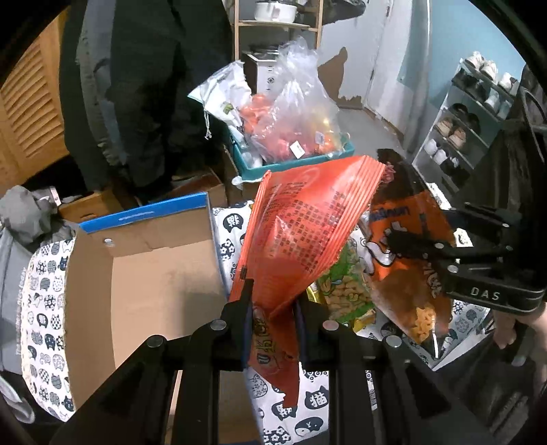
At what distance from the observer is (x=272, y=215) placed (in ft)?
0.374

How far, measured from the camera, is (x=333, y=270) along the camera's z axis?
0.273 m

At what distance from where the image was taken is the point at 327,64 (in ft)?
3.939

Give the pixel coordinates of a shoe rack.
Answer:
(461, 119)

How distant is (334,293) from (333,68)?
1.720 meters

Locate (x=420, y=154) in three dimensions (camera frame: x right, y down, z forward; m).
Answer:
(0.958, -0.494, 1.039)

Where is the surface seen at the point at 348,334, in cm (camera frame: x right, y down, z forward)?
(2.9, 4.0, 7.1)

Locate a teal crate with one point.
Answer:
(297, 161)

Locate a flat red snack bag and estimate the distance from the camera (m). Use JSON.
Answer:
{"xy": [308, 218], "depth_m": 0.103}

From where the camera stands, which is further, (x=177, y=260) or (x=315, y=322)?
(x=177, y=260)

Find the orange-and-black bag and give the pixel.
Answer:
(398, 289)

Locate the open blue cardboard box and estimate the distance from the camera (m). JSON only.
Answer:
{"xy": [143, 274], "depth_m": 0.304}

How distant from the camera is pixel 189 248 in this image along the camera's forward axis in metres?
0.338

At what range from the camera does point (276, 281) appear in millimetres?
101

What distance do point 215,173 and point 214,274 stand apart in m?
0.517

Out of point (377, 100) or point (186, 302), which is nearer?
point (186, 302)

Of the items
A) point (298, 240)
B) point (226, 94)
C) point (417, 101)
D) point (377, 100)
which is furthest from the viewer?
point (377, 100)

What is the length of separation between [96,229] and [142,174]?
0.872 ft

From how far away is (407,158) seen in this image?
1.238m

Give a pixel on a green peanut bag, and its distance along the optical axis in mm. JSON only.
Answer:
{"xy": [346, 287], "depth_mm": 260}

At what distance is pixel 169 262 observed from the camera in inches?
12.64

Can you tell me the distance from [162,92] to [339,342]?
1.754 ft

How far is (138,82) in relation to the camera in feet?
0.940
